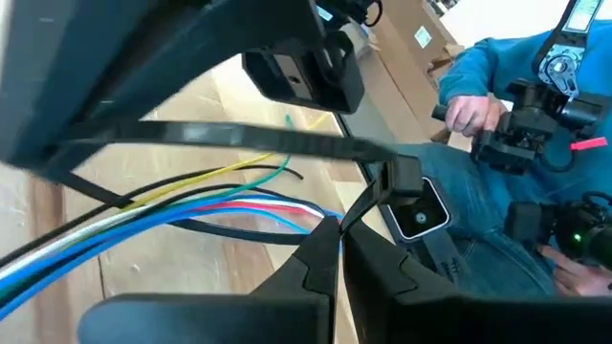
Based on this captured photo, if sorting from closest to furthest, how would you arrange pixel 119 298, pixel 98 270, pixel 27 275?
1. pixel 119 298
2. pixel 27 275
3. pixel 98 270

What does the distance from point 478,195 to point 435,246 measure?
0.344 meters

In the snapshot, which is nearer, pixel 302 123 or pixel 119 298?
pixel 119 298

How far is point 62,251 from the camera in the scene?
0.112m

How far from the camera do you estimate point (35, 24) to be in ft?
0.213

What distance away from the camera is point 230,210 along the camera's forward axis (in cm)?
18.4

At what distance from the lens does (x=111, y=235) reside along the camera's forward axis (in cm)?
12.4

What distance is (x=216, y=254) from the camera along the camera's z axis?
0.170 m

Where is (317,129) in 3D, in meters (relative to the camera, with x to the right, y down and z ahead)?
(0.009, -0.042, 0.291)

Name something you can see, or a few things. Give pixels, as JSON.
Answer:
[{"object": "thin black zip tie strand", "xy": [368, 195]}]

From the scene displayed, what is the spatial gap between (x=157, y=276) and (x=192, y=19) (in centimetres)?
11.5

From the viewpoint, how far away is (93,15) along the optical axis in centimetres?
6.7

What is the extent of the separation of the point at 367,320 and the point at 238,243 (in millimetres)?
124

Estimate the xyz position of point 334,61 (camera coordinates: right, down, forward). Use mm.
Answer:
(11, -49, 135)

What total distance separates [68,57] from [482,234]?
590mm

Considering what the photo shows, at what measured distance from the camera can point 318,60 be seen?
0.441 feet

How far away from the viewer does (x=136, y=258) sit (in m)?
0.141

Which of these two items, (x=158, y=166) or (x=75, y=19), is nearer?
(x=75, y=19)
